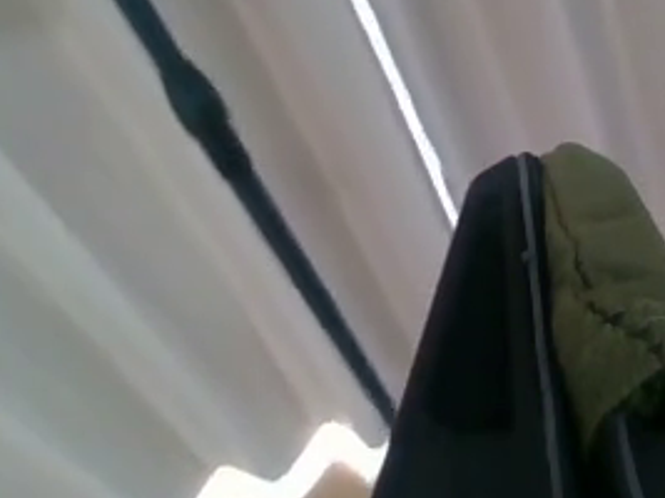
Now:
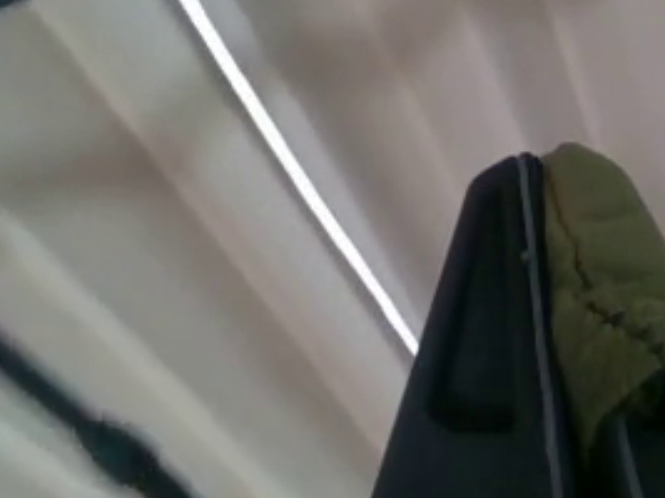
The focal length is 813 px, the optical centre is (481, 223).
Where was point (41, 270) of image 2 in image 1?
[83, 46]
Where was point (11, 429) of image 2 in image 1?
[37, 234]
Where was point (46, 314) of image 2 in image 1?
[82, 100]
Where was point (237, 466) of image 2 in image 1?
[252, 291]
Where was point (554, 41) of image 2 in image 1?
out of view
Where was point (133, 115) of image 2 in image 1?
out of view
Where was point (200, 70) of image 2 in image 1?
out of view
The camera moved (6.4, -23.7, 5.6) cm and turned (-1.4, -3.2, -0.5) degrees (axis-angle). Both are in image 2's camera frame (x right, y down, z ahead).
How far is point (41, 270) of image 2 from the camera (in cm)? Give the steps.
In image 1: (83, 46)
Lens distortion: small
Without the rotation = (83, 46) rotated by (1.4, 3.2, 0.5) degrees = (137, 27)
Parallax in y = 27 - 270 = -243 px
Pixels from centre = 27 - 223 = -196 px
Depth = (focal length * move down - pixels from centre * move ahead) / parallax = (813 * (-23.7) - (-196) * 5.6) / (-243) = (-19268.1 - (-1097.6)) / (-243) = -18170.5 / (-243) = 74.8 cm
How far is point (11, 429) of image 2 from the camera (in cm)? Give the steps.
In image 1: (37, 234)
Lens distortion: small
Without the rotation = (37, 234) rotated by (1.4, 3.2, 0.5) degrees = (94, 211)
Parallax in y = 211 - 429 = -218 px
Pixels from centre = 211 - 223 = -12 px
Depth = (focal length * move down - pixels from centre * move ahead) / parallax = (813 * (-23.7) - (-12) * 5.6) / (-218) = (-19268.1 - (-67.2)) / (-218) = -19200.9 / (-218) = 88.1 cm
